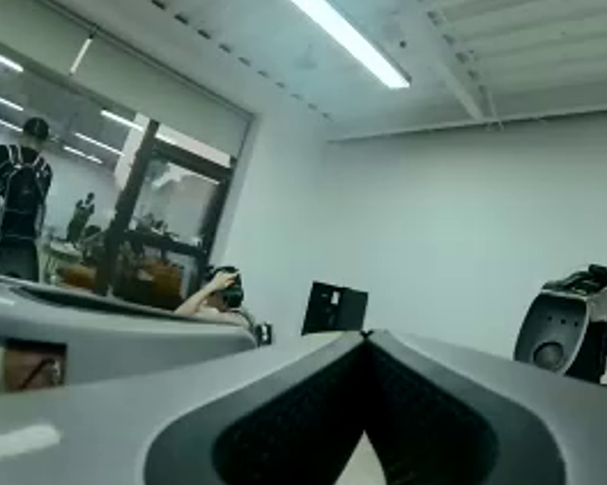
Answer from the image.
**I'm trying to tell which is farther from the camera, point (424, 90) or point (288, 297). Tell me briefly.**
My answer is point (288, 297).

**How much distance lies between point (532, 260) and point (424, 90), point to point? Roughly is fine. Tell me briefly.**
Just about 1.7m.

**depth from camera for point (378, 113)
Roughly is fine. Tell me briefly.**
Its depth is about 3.3m.

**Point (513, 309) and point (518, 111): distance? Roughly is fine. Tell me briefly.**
1.6m or so.

